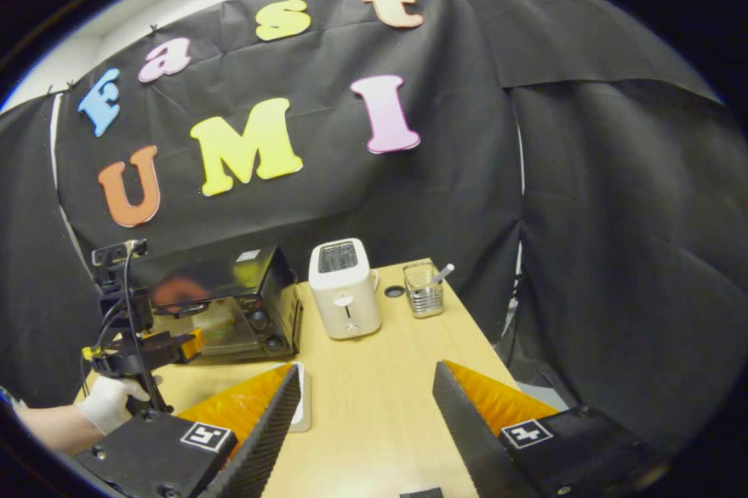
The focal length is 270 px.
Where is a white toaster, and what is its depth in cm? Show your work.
Location: (342, 284)
Endpoints: (313, 295), (377, 281)
Span in the image = √((377 − 313)² + (295 − 281)²) = 66 px
Actual span ≈ 12.0 cm
Distance from the camera = focal length × actual span / span in the image = 270 × 12.0 / 66 = 49.1 cm
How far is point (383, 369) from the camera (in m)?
0.447
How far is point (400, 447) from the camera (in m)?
0.294
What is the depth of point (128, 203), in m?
0.749
